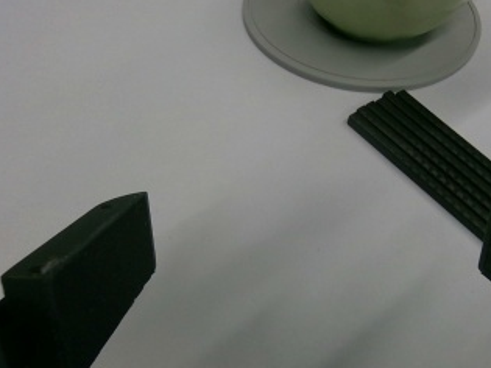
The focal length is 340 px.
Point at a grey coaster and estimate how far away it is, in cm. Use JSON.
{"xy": [343, 63], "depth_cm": 19.8}
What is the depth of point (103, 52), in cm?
20.8
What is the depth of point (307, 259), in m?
0.142
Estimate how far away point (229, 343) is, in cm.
12.5
